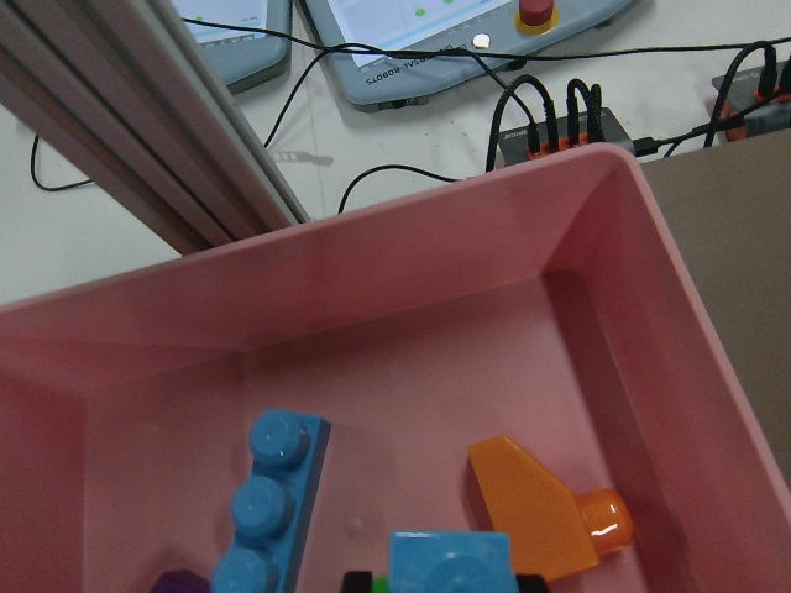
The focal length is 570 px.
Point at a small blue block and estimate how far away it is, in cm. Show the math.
Location: (273, 503)
Opposite edges: (234, 497), (310, 514)
Size in pixels = sqrt((310 - 234)**2 + (514 - 497)**2) = 78 px
Real size ~ 3.9 cm
Distance = focal length * real size / size in pixels = 570 * 3.9 / 78 = 28.5 cm
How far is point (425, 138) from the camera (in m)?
0.506
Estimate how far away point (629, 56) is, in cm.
50.2
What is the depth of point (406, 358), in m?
0.320
